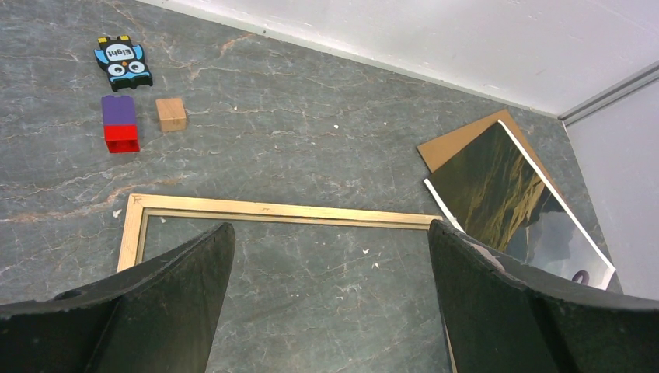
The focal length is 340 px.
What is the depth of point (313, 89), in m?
0.550
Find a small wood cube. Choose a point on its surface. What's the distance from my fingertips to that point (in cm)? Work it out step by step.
Where the fingertips would meet: pixel (330, 229), depth ≈ 14.9 cm
Small wood cube: pixel (171, 114), depth ≈ 41.1 cm
Forward = object depth - fingertip depth = 41.1 - 14.9 = 26.2 cm
Right of the fingertips ≈ -19.9 cm
Down from the fingertips ≈ -10.8 cm
Distance = √(forward² + right² + down²) = √(26.2² + (-19.9)² + (-10.8)²) = 34.6 cm
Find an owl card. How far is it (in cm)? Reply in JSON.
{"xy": [123, 62], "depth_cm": 41.9}
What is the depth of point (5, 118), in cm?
36.3
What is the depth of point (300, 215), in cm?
44.0
